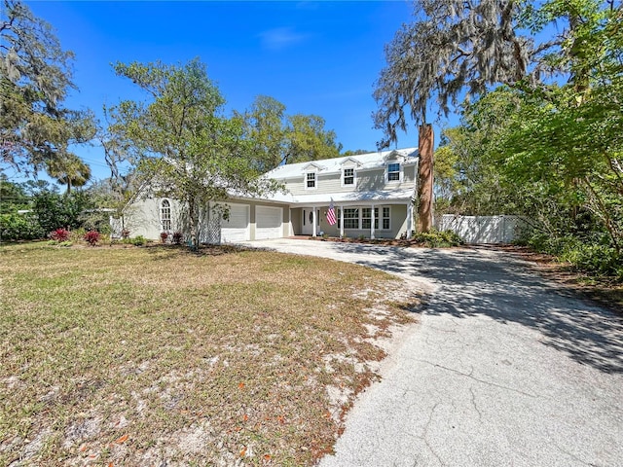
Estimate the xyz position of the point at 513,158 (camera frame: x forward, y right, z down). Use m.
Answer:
(5.91, 4.48, -1.67)

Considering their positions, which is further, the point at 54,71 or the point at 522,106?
the point at 54,71

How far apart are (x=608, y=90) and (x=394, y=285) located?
5186 mm

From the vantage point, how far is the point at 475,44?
1162cm

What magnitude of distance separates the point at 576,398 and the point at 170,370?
4.01m

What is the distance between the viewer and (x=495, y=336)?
3.89 meters

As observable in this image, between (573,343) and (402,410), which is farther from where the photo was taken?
(573,343)

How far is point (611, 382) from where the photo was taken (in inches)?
109

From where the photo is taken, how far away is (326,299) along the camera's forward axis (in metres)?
5.27

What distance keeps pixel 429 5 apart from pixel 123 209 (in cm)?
1889

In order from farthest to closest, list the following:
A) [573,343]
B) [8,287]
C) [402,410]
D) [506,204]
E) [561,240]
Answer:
1. [506,204]
2. [561,240]
3. [8,287]
4. [573,343]
5. [402,410]

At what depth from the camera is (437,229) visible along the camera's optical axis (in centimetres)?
1767

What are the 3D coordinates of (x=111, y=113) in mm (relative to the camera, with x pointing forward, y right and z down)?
(9812, -7358, -4422)

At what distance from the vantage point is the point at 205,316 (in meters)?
4.21

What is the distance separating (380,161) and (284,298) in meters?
15.9

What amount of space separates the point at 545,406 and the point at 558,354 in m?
1.35

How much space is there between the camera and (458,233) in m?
16.5

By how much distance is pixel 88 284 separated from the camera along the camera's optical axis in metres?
5.99

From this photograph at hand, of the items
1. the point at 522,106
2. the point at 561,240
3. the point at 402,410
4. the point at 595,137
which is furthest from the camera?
the point at 561,240

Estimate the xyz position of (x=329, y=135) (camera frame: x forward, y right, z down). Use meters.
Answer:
(33.62, 2.27, -12.33)

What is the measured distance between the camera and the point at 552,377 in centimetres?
288

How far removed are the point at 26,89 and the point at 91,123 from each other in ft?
12.5

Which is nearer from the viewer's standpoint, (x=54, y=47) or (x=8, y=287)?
(x=8, y=287)
